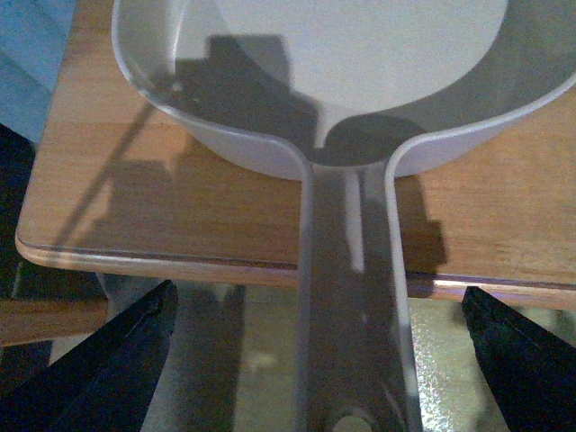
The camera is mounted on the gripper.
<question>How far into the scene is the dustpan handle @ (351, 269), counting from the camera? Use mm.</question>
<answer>115</answer>
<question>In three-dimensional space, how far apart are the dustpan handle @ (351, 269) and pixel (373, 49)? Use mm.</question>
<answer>146</answer>
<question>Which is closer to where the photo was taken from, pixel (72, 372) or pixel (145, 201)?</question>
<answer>pixel (72, 372)</answer>
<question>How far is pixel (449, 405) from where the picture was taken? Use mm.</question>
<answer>627</answer>
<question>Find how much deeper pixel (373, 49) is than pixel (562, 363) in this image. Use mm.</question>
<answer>131</answer>
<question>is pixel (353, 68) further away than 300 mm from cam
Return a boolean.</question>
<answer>false</answer>
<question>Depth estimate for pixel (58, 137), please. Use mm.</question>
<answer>205</answer>
